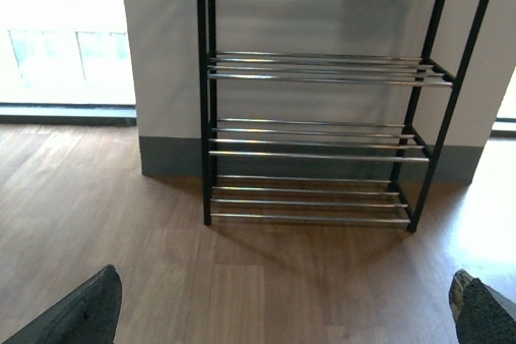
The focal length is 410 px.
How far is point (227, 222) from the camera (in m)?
0.962
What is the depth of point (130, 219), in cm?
97.0
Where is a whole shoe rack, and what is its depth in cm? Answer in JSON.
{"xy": [391, 142], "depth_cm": 110.0}
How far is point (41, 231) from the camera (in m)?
0.934
